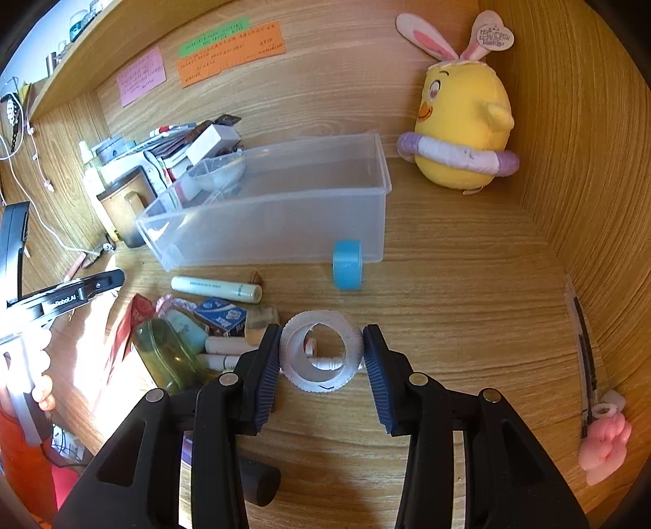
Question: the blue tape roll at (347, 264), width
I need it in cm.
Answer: 2.2 cm

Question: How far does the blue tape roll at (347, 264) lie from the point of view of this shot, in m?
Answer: 0.178 m

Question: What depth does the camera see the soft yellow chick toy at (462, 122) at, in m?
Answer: 0.198 m

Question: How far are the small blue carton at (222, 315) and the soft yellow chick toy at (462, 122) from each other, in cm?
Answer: 29.6 cm

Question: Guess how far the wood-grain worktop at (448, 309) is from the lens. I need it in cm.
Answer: 17.0 cm

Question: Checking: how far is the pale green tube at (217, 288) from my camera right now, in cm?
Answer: 21.0 cm

